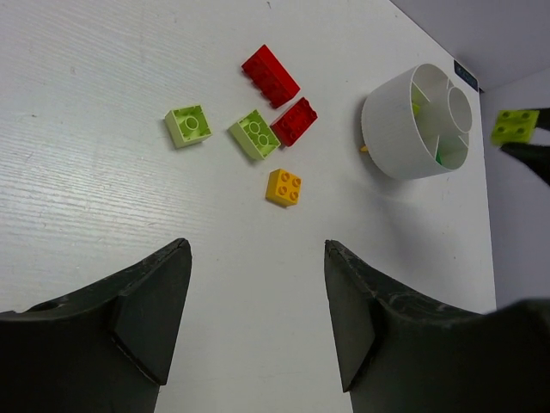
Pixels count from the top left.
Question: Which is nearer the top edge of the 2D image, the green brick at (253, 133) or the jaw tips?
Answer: the green brick at (253, 133)

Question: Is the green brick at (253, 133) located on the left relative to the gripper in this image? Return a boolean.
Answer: true

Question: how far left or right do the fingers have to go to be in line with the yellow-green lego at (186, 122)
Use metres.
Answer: 0.072 left

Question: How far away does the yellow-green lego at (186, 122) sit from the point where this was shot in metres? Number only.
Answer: 0.311

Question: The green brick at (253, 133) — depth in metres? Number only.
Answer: 0.355

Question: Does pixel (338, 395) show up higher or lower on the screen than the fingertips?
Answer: lower

